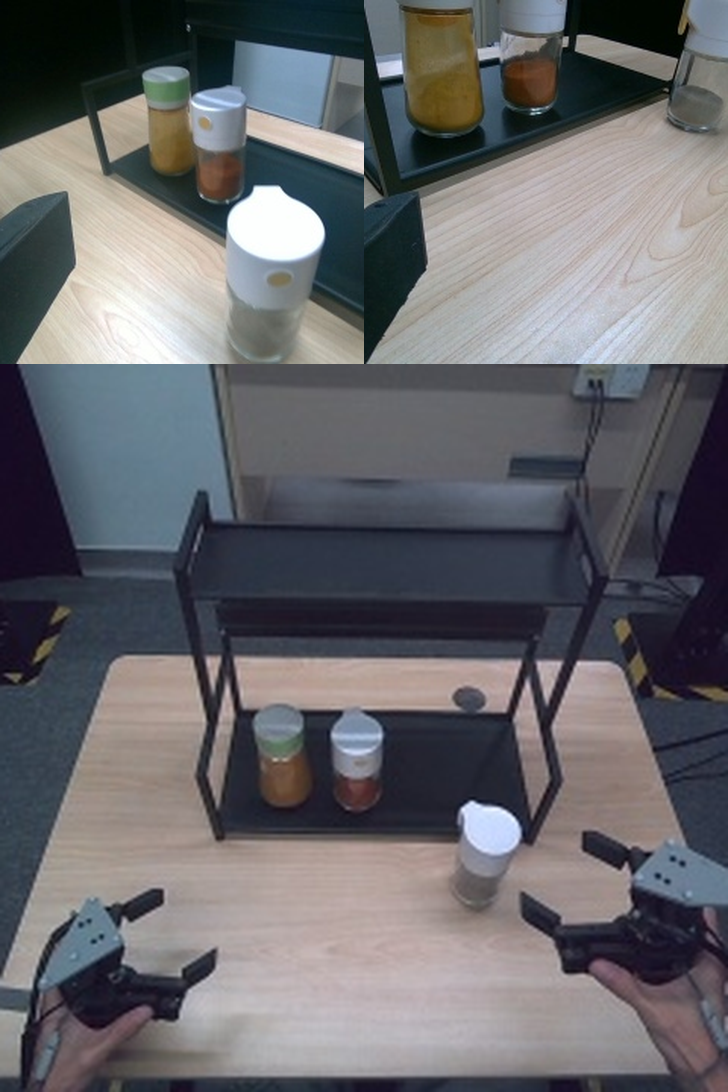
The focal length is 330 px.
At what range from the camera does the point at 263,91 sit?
1.930m

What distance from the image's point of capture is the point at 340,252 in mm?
337

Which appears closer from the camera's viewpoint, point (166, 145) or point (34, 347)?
point (34, 347)

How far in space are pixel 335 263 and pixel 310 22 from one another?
269 mm

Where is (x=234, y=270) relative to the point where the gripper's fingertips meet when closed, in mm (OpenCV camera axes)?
(20, 50, 97)

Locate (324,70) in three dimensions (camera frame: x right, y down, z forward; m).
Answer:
(0.714, -0.560, 1.624)

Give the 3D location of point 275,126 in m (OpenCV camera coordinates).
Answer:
(0.179, -0.106, 0.624)

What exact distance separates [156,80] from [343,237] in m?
0.274

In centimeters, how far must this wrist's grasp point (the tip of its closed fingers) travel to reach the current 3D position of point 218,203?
29.4

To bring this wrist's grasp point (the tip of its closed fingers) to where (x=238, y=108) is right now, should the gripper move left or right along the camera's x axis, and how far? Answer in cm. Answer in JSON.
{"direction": "right", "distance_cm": 4.4}

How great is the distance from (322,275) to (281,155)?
23.2 cm

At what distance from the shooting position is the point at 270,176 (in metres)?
0.459

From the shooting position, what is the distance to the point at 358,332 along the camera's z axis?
0.278 m

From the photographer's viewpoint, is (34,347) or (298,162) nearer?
(34,347)

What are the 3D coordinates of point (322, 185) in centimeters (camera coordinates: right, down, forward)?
(18.8, 0.5, 43.4)

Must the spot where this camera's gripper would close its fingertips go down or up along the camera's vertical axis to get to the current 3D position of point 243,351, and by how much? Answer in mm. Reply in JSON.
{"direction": "down", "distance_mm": 129}

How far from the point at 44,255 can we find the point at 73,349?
253mm

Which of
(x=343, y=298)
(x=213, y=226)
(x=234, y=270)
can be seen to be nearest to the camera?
(x=234, y=270)

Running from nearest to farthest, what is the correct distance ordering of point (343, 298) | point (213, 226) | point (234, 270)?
point (234, 270) → point (343, 298) → point (213, 226)

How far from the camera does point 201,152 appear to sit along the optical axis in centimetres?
36.9

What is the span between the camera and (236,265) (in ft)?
0.675

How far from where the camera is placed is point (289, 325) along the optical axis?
0.229 meters

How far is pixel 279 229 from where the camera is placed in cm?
20.0

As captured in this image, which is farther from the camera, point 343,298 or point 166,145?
point 166,145

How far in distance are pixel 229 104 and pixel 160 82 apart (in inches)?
3.69

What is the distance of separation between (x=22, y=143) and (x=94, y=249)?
0.345 metres

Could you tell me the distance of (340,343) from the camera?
0.269 meters
